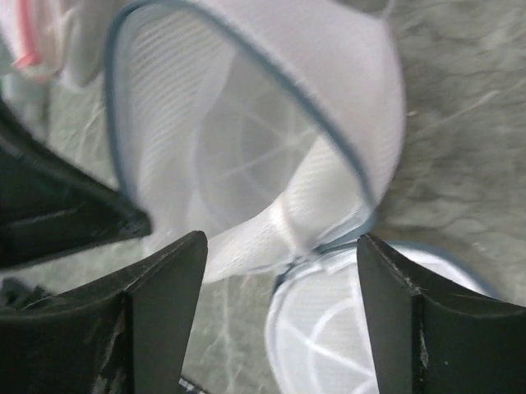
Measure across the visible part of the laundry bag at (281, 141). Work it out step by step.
Physical size ~ 16.0 cm
Opposite edges: (110, 141), (401, 141)
Size in the image = 401 - 110 = 291 px
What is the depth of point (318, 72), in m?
0.151
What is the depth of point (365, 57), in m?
0.170
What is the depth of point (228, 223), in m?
0.240
